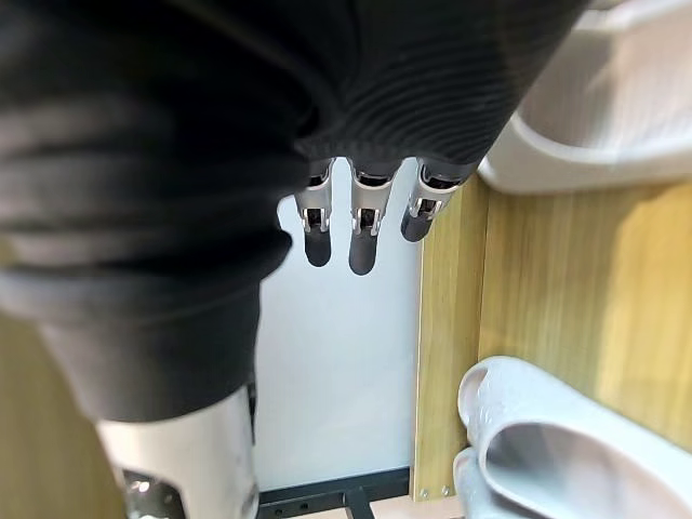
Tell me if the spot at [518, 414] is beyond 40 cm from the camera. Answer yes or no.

no

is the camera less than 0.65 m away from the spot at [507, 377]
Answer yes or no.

yes

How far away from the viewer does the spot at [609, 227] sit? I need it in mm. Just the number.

225

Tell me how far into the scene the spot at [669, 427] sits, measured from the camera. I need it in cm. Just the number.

19.3

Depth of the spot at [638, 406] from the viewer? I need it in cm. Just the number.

21.0

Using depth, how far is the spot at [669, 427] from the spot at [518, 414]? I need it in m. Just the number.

0.092

